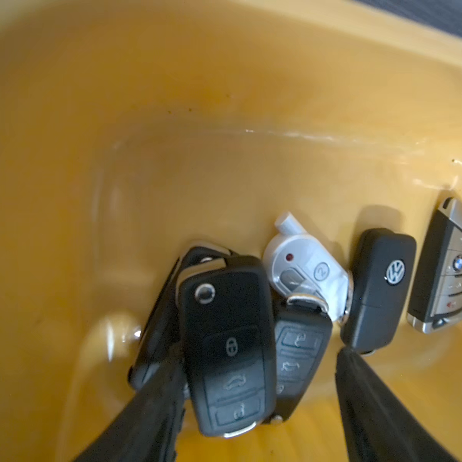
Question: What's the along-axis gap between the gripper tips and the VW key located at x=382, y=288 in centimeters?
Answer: 3.9 centimetres

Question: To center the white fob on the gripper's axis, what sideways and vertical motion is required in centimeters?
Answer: right: 2.0 centimetres, then up: 2.0 centimetres

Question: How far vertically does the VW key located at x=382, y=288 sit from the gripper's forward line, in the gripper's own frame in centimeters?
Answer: up: 0.3 centimetres

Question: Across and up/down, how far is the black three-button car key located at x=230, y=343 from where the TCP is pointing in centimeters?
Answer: left: 1.0 centimetres, then up: 1.3 centimetres

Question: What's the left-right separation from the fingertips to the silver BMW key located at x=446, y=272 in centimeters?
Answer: right: 10.9 centimetres

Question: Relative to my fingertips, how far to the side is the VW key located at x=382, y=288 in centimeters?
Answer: right: 6.2 centimetres

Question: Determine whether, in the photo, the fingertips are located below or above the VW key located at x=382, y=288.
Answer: below

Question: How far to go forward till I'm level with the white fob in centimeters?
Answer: 3.1 centimetres

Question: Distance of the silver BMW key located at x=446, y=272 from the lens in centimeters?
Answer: 14.9 centimetres

